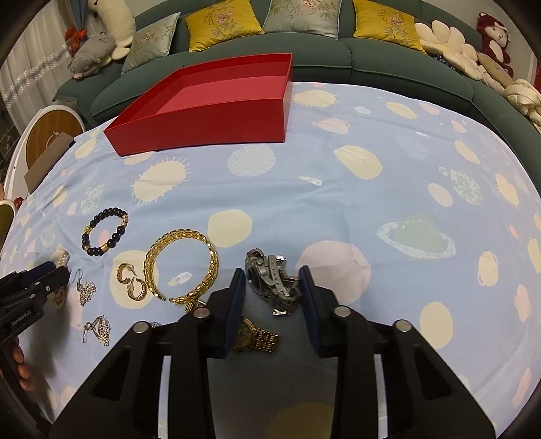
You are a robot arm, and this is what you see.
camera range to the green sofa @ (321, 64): 63 cm.
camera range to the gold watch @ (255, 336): 10 cm.
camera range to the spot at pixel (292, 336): 11 cm.
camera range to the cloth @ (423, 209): 14 cm.
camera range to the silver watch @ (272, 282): 11 cm.
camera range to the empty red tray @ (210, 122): 19 cm.
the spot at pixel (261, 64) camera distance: 32 cm.
